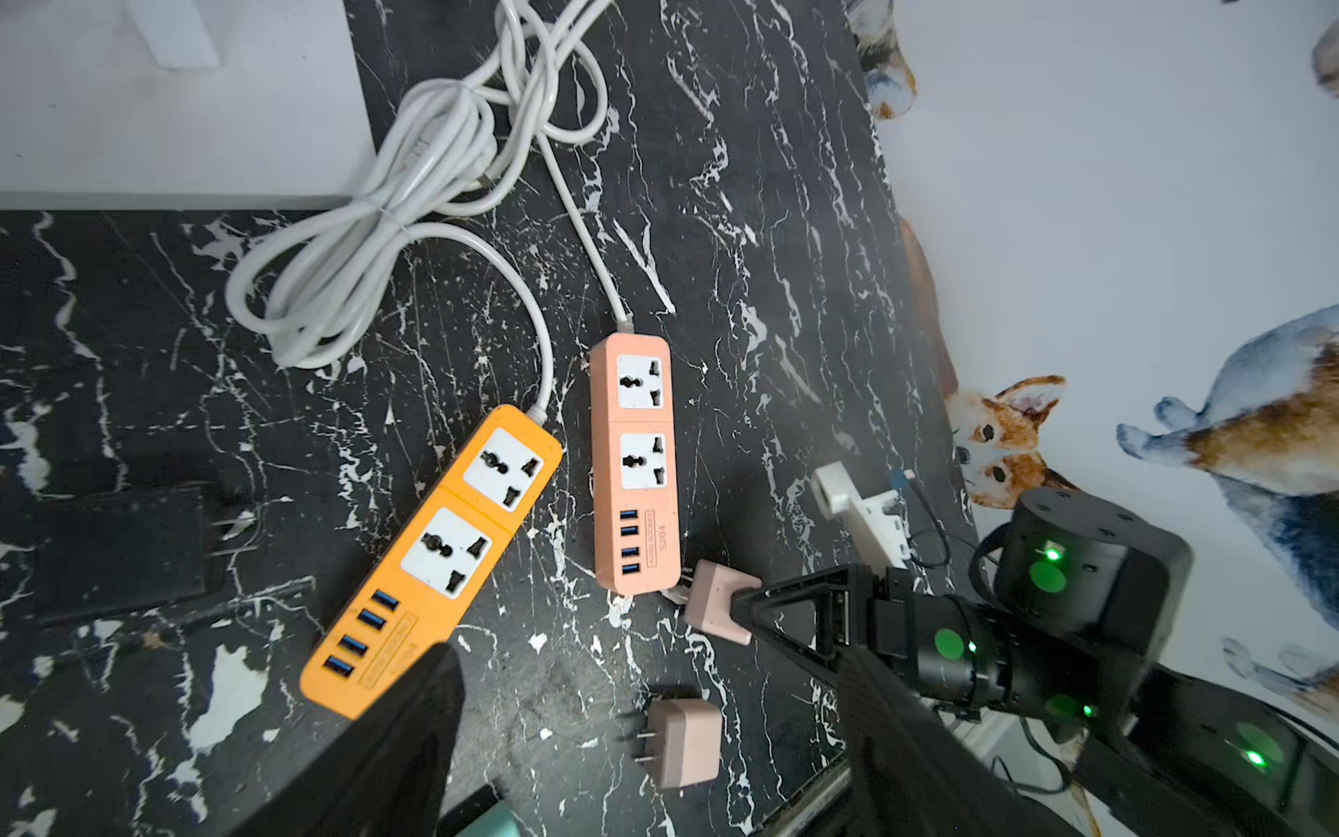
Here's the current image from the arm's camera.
Looking at this photo, what's the depth of the orange power strip at x=435, y=557? Tell me briefly.
240 millimetres.
Looking at this photo, what's the depth of the pink plug? Tell me briefly.
313 millimetres.
Looking at this photo, what's the depth of the white adapter? Tell me briefly.
298 millimetres.
Looking at this photo, what's the depth of the pink power strip at x=633, y=464? Tell me briefly.
303 millimetres.
What's the grasp width for the orange power strip at x=435, y=557? Tell me briefly.
About 48 millimetres across.
